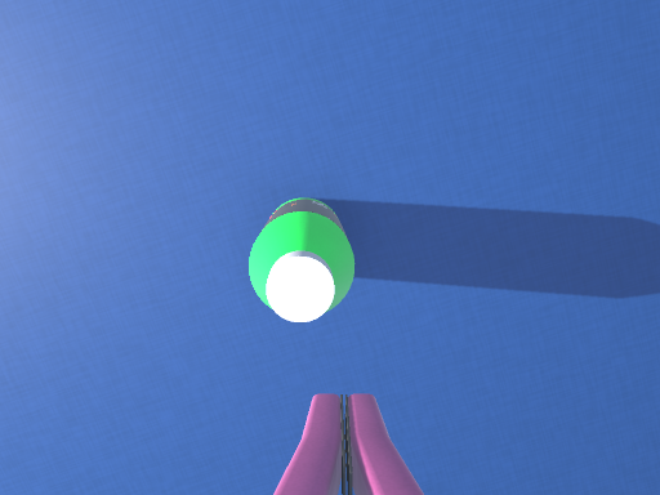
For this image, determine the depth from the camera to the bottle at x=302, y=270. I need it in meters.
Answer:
0.22 m
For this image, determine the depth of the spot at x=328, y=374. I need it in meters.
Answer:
0.39 m
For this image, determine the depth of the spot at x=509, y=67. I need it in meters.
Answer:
0.36 m
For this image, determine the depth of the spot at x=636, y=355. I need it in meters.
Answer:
0.40 m
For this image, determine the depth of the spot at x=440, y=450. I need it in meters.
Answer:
0.41 m
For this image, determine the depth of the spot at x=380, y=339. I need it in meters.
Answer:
0.39 m
